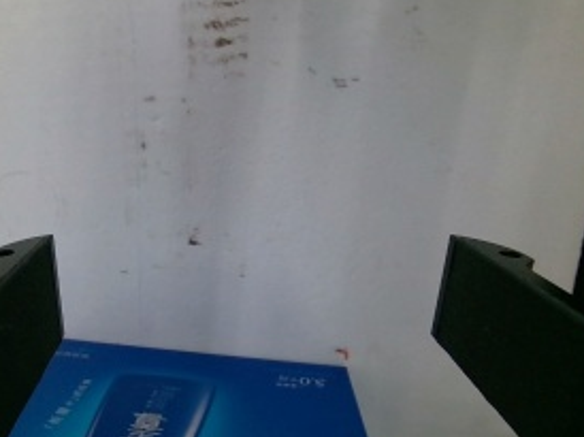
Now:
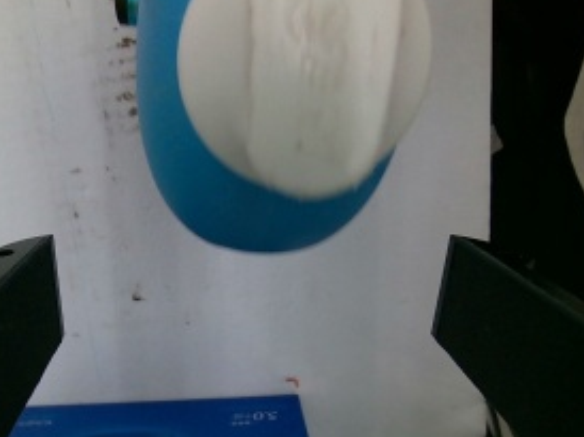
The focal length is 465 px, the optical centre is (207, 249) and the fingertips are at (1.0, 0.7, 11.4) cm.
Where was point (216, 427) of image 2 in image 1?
[260, 385]
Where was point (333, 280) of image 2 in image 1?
[404, 250]
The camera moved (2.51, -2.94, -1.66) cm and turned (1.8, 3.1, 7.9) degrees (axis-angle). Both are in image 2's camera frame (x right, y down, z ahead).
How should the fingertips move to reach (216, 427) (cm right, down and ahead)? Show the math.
In image 1: (260, 385)
Lens distortion: small
Without the rotation = (260, 385) rotated by (-1.8, -3.1, -7.9) degrees = (254, 393)
Shift in x = 254 - 216 = 38 px
Pixels from centre = 254 - 207 = 47 px
Depth = (focal length * move right - pixels from centre * move ahead) / shift = (465 * 2.51 - 47 * (-1.66)) / 38 = (1167.15 - (-78.02)) / 38 = 1245.17 / 38 = 32.8 cm
Right of the camera = (x - centre x) * depth / focal length = (216 - 207) * 32.8 / 465 = 0.6 cm
Down from the camera = (y - centre y) * depth / focal length = (427 - 249) * 32.8 / 465 = 12.6 cm
Offset = (right, down, depth) - fingertips = (0.6, 12.6, 32.8) - (1.0, 0.7, 11.4) = (-0.4, 11.9, 21.4) cm
If I closed now, would that point be between the fingertips? no
